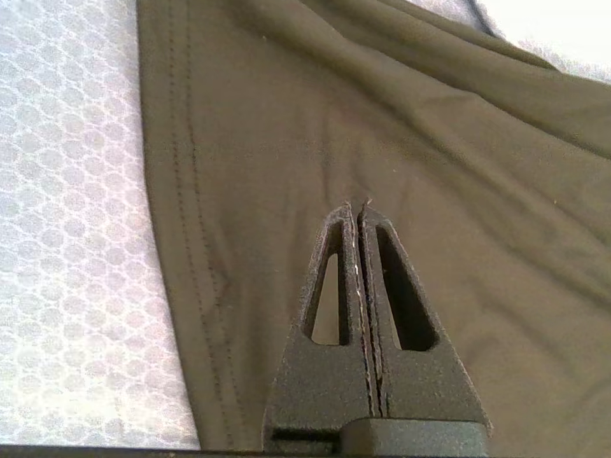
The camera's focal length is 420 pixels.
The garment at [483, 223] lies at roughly 0.220 metres from the camera.
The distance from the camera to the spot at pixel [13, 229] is 0.145 metres.
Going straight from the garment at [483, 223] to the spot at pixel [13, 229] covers 0.211 metres.
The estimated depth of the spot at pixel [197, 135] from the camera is 0.168 metres.
